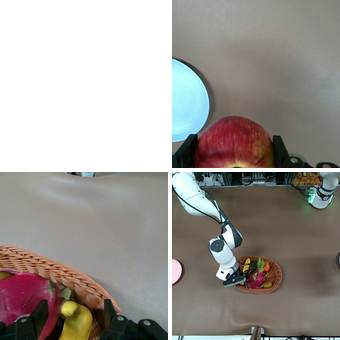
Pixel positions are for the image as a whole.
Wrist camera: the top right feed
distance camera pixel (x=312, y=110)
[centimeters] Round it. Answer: Around 40 cm.
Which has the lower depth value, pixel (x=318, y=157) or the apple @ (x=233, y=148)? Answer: The apple @ (x=233, y=148) is nearer the lens.
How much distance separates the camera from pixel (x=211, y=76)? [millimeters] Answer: Its depth is about 359 mm.
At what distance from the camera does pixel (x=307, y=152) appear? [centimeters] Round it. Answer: Around 43 cm.
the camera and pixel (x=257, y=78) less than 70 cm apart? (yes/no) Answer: Yes
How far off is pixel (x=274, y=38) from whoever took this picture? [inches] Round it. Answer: 14 in, roughly.
